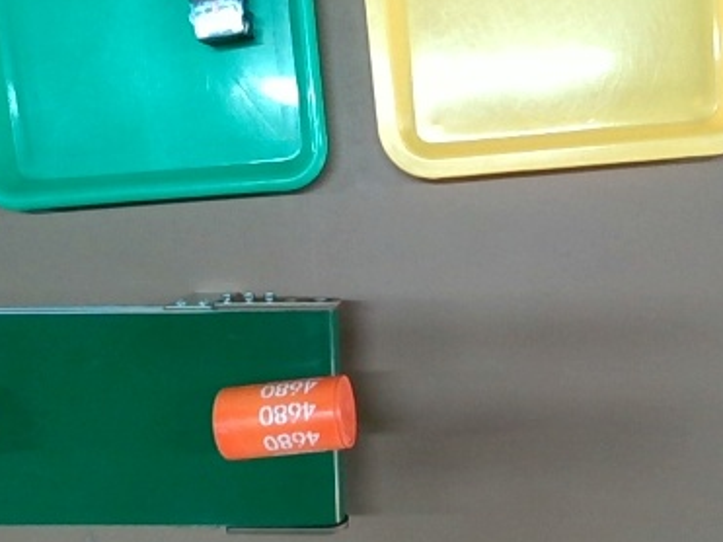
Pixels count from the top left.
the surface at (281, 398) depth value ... 19.0 inches
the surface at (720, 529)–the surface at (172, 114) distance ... 20.2 inches
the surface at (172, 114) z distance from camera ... 22.3 inches
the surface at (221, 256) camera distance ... 22.5 inches
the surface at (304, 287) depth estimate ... 22.3 inches
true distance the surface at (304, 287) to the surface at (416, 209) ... 4.0 inches
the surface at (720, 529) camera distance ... 21.3 inches
